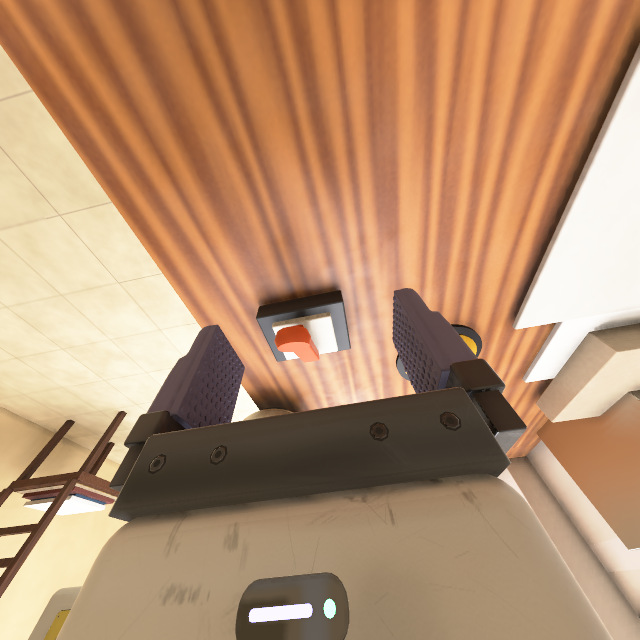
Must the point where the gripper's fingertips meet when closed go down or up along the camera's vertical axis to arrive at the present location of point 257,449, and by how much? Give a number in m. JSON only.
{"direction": "down", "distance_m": 0.027}

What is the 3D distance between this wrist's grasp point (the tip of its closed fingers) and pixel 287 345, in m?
0.038

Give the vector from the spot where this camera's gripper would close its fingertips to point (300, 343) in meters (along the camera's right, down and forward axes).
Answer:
(-0.009, 0.009, 0.032)

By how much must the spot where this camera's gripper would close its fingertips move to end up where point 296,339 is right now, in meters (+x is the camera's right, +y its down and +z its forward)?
(-0.011, 0.006, 0.028)

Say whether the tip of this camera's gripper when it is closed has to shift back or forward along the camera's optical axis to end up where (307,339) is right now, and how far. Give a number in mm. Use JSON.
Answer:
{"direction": "forward", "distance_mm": 33}

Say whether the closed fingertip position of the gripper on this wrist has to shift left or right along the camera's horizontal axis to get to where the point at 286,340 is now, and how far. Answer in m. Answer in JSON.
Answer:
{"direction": "left", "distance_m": 0.018}

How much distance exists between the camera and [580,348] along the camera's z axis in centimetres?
29.5

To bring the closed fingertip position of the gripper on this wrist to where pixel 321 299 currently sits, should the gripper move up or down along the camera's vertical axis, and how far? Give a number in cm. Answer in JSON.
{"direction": "up", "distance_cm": 2.8}

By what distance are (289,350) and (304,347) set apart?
0.040 feet

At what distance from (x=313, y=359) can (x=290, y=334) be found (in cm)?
8.4

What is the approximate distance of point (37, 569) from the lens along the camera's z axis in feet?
5.968

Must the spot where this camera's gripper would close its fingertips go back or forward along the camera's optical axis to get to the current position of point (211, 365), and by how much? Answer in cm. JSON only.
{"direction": "back", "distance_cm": 2.3}

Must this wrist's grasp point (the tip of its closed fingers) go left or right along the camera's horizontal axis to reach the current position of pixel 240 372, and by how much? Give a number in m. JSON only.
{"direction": "left", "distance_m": 0.043}

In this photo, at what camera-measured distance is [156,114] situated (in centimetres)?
14.6

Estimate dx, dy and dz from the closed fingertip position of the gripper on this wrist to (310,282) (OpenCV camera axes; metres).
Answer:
(-0.004, -0.046, 0.098)

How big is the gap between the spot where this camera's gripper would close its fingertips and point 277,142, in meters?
0.137

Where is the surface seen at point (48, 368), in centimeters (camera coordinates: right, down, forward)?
(-187.2, 33.4, 155.3)

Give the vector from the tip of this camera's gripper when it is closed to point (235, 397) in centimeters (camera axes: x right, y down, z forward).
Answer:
(-4.2, 3.6, -0.4)

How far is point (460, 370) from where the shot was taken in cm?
7.2
